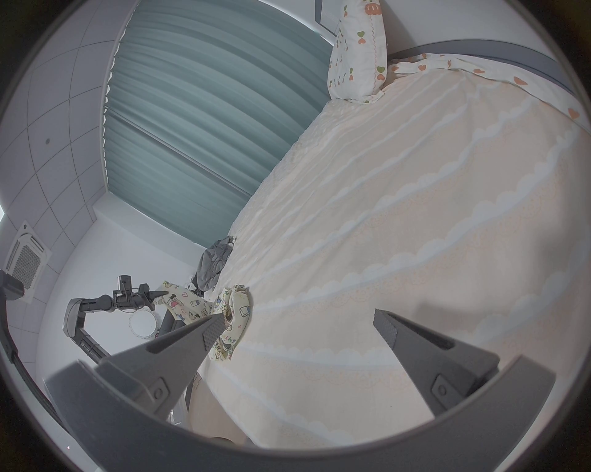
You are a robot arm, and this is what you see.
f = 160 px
> Depth check: is the surface at 180,136 in front of the surface at 435,278 from the camera's point of view? Answer yes or no.
No
> Depth reading at the surface at 307,287? Roughly is fine.
About 218 mm
> Tell me which of the surface at 376,206 and the surface at 163,189 is more distant from the lens.
The surface at 163,189
> distance camera the surface at 265,112
Roughly is fine.
About 1183 mm
> If you stretched a string from the surface at 376,206 straight to the surface at 180,136, how long would it be? Roughly is fine.
About 2024 mm
